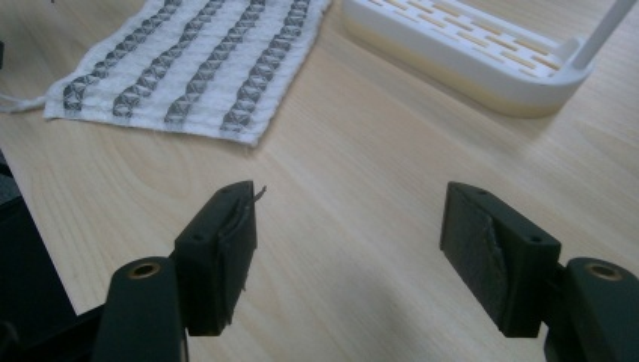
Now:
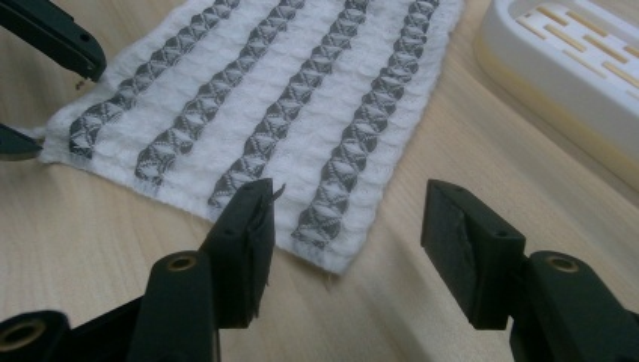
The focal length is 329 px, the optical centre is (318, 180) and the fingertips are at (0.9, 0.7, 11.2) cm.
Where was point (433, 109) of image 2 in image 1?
[312, 55]
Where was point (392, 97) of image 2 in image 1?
[283, 50]
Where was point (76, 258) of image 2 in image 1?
[78, 168]
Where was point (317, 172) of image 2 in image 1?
[234, 95]
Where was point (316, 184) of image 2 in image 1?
[234, 101]
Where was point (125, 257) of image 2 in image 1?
[112, 161]
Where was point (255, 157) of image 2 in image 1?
[193, 93]
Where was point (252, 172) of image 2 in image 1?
[191, 100]
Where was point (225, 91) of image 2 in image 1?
[170, 61]
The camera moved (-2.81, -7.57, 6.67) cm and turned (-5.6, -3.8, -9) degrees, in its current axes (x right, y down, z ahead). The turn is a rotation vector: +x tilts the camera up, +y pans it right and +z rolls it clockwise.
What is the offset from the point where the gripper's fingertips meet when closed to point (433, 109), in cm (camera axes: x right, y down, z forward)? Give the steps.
Match in image 1: (312, 55)
Lens distortion: small
Corrected for the turn = (312, 55) rotated by (5.6, 3.8, 9) degrees = (357, 19)
Disparity in y = 19 - 109 = -90 px
Pixels from centre = 19 - 180 = -161 px
Depth = (focal length × move down - pixels from centre × move ahead) / disparity = (329 × (-7.57) - (-161) × 6.67) / (-90) = (-2490.53 - (-1073.87)) / (-90) = -1416.66 / (-90) = 15.7 cm
Right of the camera = (x - centre x) × depth / focal length = (433 - 318) × 15.7 / 329 = 5.5 cm
Down from the camera = (y - centre y) × depth / focal length = (109 - 180) × 15.7 / 329 = -3.4 cm
Offset = (right, down, depth) - fingertips = (5.5, -3.4, 15.7) - (0.9, 0.7, 11.2) = (4.6, -4.1, 4.5) cm
If I closed now, would that point be between the fingertips? no
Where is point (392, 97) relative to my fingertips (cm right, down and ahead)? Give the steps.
Match in image 1: (283, 50)
Lens distortion: small
Corrected for the turn = (283, 50) rotated by (5.6, 3.8, 9) degrees = (328, 9)
Disparity in y = 9 - 97 = -88 px
Pixels from centre = 9 - 180 = -171 px
Depth = (focal length × move down - pixels from centre × move ahead) / disparity = (329 × (-7.57) - (-171) × 6.67) / (-88) = (-2490.53 - (-1140.57)) / (-88) = -1349.96 / (-88) = 15.3 cm
Right of the camera = (x - centre x) × depth / focal length = (392 - 318) × 15.3 / 329 = 3.4 cm
Down from the camera = (y - centre y) × depth / focal length = (97 - 180) × 15.3 / 329 = -3.9 cm
Offset = (right, down, depth) - fingertips = (3.4, -3.9, 15.3) - (0.9, 0.7, 11.2) = (2.5, -4.6, 4.1) cm
If I closed now, would that point be between the fingertips? no
